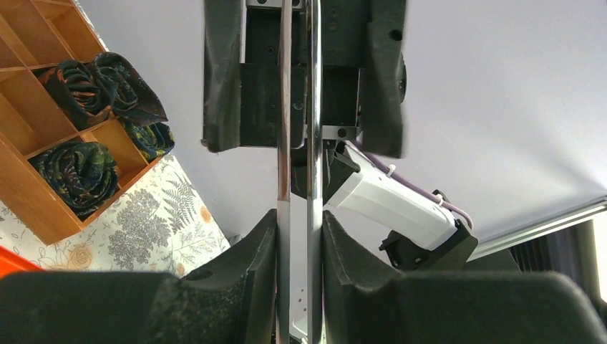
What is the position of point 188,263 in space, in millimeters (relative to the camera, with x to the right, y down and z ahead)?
(-213, 161, 561)

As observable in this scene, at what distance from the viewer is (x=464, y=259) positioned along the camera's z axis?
399 mm

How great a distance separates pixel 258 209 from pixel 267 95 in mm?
641

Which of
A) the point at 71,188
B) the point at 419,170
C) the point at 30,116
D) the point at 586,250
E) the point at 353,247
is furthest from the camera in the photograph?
the point at 586,250

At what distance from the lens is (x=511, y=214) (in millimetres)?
802

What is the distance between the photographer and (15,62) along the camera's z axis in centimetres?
33.7

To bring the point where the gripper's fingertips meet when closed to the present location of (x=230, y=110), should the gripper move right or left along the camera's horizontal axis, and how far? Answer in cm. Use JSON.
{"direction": "left", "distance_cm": 2.8}

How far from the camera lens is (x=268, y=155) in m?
0.748

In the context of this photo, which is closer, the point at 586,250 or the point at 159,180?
the point at 159,180

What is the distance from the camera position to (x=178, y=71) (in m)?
0.670

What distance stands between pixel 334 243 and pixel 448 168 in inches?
28.78

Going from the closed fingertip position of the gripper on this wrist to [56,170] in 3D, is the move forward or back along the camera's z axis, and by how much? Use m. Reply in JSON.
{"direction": "forward", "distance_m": 0.170}

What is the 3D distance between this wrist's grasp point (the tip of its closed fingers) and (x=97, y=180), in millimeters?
311

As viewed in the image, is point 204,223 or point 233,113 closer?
point 233,113

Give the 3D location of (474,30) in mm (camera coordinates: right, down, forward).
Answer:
(351, -301, 632)

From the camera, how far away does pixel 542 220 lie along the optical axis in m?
0.809

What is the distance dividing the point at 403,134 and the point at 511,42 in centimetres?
71.1

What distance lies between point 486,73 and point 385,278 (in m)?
0.745

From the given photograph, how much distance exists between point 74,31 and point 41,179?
29.9 centimetres

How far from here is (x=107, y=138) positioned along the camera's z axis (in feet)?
1.474

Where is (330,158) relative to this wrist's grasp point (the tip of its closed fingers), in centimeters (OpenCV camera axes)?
(2.6, -3.5, 14.3)

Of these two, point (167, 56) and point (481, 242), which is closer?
point (167, 56)

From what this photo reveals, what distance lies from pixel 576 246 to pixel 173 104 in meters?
3.089

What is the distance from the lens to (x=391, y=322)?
4.2 centimetres

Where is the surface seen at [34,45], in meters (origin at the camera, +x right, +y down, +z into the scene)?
(-0.359, -0.172, 0.403)

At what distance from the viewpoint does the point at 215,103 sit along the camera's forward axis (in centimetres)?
11.4

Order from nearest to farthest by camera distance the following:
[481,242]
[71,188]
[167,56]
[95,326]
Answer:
[95,326] → [71,188] → [167,56] → [481,242]
